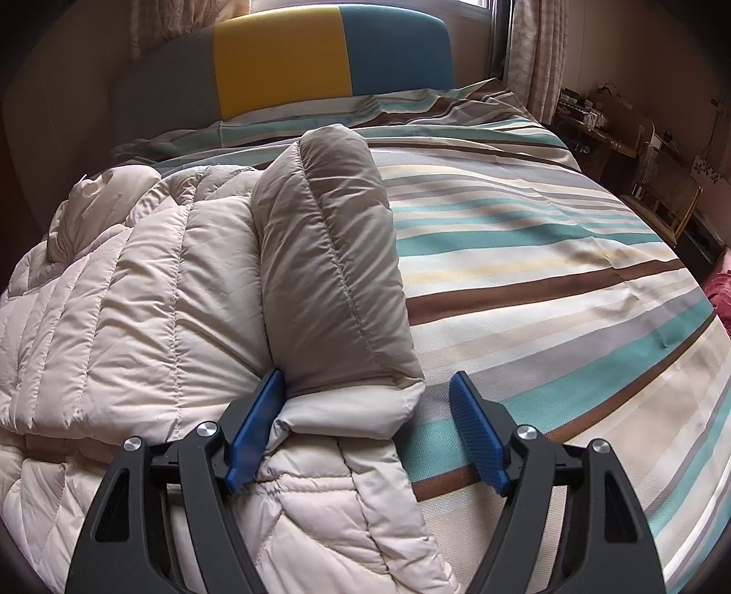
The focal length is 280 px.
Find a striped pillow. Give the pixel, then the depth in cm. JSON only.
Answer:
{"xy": [411, 105], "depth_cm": 64.5}

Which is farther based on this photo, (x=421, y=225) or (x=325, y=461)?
(x=421, y=225)

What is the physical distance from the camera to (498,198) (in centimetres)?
21.1

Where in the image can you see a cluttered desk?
(615, 143)

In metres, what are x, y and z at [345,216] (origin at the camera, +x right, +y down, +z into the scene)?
(-0.009, -0.042, 0.125)

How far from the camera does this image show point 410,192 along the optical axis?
0.21 meters

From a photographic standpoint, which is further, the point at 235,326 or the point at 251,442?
the point at 235,326

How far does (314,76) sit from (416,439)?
87.0cm

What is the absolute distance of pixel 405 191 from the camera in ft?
0.70

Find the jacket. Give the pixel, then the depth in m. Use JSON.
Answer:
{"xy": [137, 293], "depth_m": 0.114}

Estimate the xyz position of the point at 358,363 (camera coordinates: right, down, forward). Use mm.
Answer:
(-3, 21, 104)

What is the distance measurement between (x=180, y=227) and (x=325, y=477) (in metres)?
0.16

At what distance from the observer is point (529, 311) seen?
0.14 meters

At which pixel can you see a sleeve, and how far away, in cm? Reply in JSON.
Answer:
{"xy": [334, 274], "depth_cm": 11.2}

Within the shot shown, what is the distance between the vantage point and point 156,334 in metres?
0.10

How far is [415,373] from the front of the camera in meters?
0.10

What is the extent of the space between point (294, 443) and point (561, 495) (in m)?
0.12

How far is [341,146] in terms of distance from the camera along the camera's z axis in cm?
13.4

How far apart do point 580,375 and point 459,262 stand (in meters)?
0.10

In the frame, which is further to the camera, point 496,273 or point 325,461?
point 496,273

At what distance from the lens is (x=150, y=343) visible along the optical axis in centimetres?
9.6
